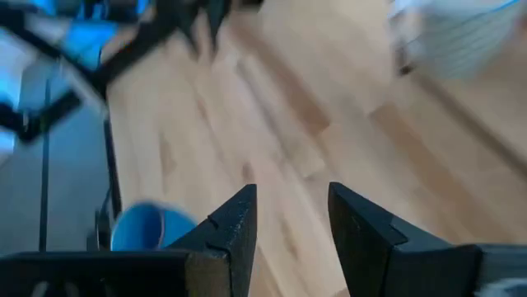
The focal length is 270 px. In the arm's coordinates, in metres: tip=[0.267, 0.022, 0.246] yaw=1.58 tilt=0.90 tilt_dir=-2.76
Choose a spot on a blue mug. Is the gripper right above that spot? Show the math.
Blue mug: at (151, 225)
Where the gripper would land: (366, 251)
Gap right in the image ≈ -0.280 m
Gap up in the image ≈ 0.040 m
Image right, in the arm's axes = (cos(yaw), sin(yaw)) = (cos(1.58), sin(1.58)) = (-0.009, 1.000)
Image up, in the arm's axes = (-sin(yaw), cos(yaw)) = (-1.000, -0.009)
Move = gap right × image right + gap up × image up = -0.280 × (-0.009, 1.000) + 0.040 × (-1.000, -0.009) = (-0.037, -0.280) m
Target = tip + move = (0.267, 0.022) + (-0.037, -0.280) = (0.230, -0.258) m
Length of the move = √((-0.037)² + (-0.280)²) = 0.282 m
Lined up (within 0.02 m)? 0.282 ≥ 0.02, so no
